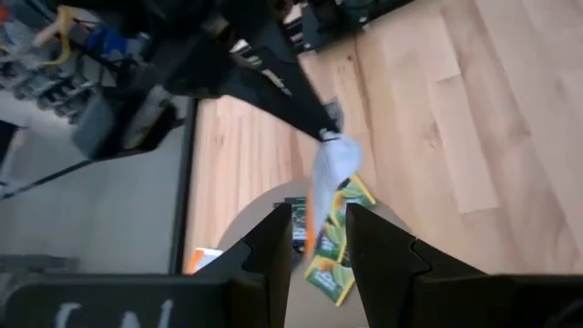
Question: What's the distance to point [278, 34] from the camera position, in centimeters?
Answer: Maybe 13.2 centimeters.

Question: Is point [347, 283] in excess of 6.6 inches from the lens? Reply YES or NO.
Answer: YES.

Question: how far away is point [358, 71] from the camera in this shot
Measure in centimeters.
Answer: Somewhere near 49.3 centimeters.

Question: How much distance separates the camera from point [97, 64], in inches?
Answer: Approximately 99.6 inches.

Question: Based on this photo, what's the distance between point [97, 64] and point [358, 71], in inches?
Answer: Around 111.2 inches, point to point.

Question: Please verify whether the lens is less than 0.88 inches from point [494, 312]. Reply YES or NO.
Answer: NO.

